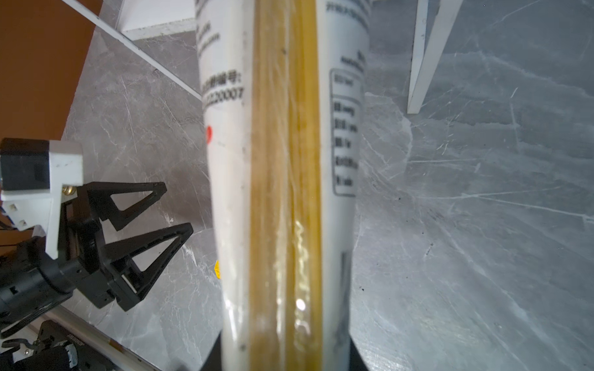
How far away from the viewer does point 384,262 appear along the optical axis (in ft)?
0.832

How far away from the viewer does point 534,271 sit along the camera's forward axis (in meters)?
0.214

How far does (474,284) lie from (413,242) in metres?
0.062

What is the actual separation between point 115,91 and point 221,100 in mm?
586

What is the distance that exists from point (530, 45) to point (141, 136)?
58.2 centimetres

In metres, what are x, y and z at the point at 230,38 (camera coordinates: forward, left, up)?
(0.059, 0.018, 0.038)

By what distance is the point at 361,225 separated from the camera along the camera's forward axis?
26.7 cm

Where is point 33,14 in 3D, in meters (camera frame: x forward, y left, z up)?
(0.473, 0.608, 0.367)

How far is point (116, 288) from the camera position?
7.73 inches

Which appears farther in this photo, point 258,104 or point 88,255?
point 88,255

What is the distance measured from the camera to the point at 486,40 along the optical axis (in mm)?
253

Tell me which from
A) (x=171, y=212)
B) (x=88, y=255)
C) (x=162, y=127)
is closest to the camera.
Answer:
(x=88, y=255)

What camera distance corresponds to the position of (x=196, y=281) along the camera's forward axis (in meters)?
0.329

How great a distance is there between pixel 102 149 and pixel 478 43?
655 millimetres

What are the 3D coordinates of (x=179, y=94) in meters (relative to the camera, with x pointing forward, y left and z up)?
(0.403, 0.222, 0.161)

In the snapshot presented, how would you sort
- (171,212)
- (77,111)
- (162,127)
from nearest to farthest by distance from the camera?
(171,212) < (162,127) < (77,111)

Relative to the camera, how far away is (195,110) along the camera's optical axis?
38.3 centimetres

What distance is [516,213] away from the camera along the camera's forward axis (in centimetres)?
22.4

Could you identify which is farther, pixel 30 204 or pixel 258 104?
pixel 30 204

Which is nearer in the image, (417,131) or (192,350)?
(417,131)

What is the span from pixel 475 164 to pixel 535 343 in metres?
0.156

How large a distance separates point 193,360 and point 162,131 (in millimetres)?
350

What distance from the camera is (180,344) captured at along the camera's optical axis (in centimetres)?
32.1
